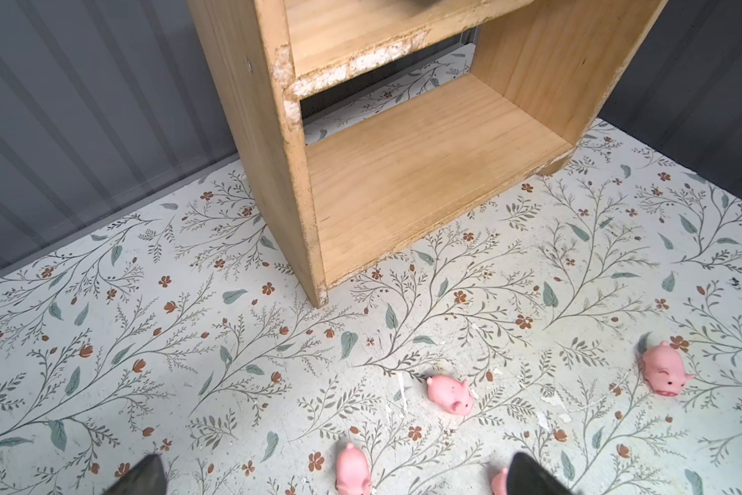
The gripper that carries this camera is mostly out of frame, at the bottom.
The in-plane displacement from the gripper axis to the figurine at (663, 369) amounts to 13.2 inches right and 5.8 inches down.
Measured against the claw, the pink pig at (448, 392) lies right.
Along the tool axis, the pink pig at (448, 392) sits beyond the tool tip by 7.9 inches.
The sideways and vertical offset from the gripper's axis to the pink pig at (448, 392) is 4.7 inches right and 6.6 inches down.
